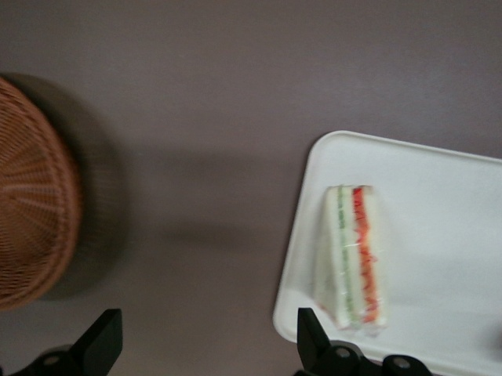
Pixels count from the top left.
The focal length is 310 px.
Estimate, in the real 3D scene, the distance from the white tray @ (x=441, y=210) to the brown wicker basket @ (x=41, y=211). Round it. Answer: Estimated: 47 centimeters.
